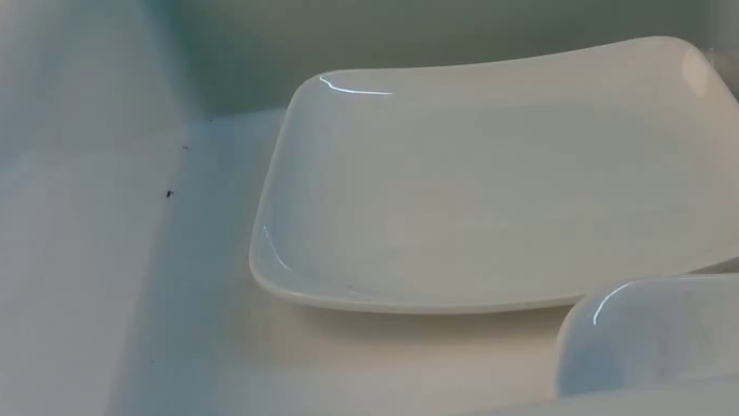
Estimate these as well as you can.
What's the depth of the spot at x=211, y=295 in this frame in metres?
0.45m or so.
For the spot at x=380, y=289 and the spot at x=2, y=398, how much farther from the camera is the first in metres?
The spot at x=380, y=289 sits 0.11m further back.
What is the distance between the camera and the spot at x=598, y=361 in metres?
I'd say 0.36m.
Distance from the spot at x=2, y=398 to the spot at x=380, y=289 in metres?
The distance is about 0.17m.
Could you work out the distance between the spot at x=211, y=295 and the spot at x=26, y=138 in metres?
They're about 0.11m apart.
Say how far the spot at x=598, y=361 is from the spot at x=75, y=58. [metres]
About 0.26m, straight-line.
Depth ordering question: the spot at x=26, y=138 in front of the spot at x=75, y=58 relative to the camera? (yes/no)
Yes
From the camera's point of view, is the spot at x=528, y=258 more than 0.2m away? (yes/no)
Yes
